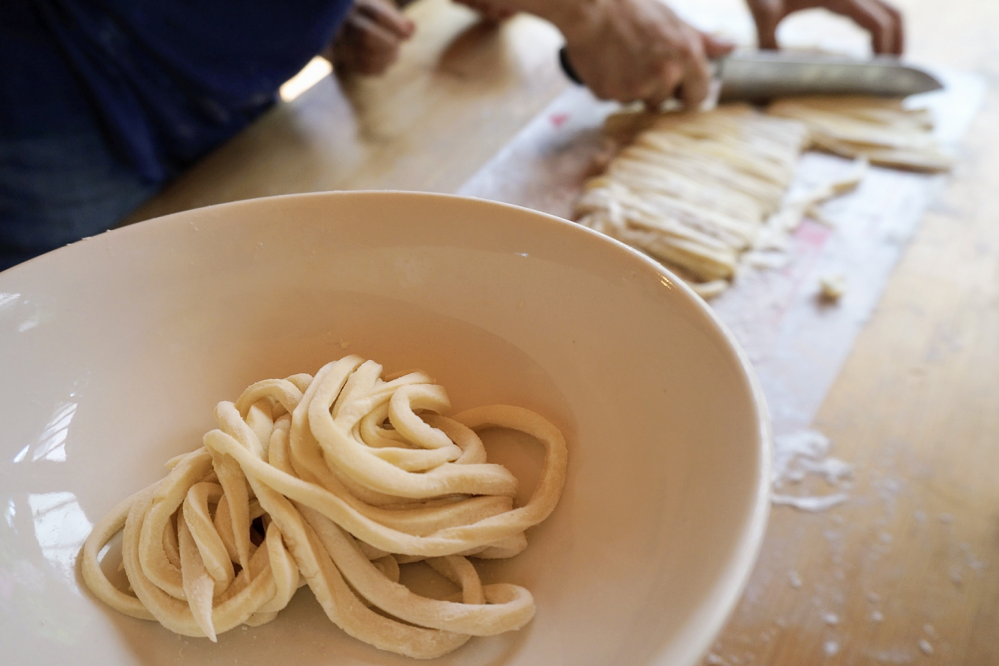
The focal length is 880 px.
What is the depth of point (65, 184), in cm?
63.2
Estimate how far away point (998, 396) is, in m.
0.54
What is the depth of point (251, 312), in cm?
40.4
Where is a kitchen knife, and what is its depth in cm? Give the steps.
Pixel: (807, 77)
Edges: (564, 68), (942, 86)
Apparent span = √((942 - 564)² + (86 - 68)²) = 378 px
Real span ≈ 31.9 cm
Depth = focal length × real span / apparent span = 880 × 31.9 / 378 = 74.3 cm
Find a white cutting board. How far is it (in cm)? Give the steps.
Pixel: (816, 250)
Edges: (481, 170), (888, 270)
Apparent span = √((888 - 481)² + (270 - 170)²) = 419 px
Real span ≈ 30.1 cm
Depth = focal length × real span / apparent span = 880 × 30.1 / 419 = 63.2 cm
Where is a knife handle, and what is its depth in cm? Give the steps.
Pixel: (578, 80)
Edges: (558, 62), (722, 66)
Apparent span = √((722 - 558)² + (66 - 62)²) = 164 px
Real span ≈ 13.9 cm
Depth = focal length × real span / apparent span = 880 × 13.9 / 164 = 74.6 cm
